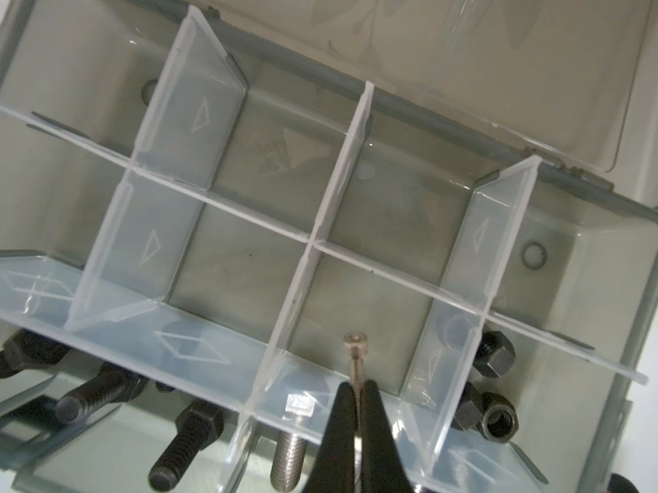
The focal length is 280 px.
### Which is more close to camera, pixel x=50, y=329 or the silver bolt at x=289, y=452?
pixel x=50, y=329

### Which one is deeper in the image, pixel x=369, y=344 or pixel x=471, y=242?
pixel x=369, y=344

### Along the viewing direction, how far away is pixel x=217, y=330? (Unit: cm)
15.8 cm

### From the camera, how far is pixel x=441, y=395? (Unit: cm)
11.2 cm

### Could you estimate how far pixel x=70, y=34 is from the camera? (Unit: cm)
14.2 cm

